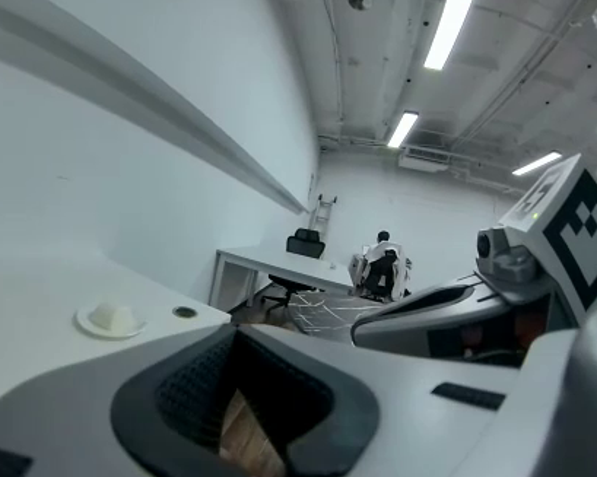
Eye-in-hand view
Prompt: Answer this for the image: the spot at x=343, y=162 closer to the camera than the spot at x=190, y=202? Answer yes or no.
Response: No.

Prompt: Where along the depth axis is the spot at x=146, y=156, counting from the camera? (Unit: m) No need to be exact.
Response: 0.8 m.

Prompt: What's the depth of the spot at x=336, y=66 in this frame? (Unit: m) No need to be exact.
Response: 2.3 m.

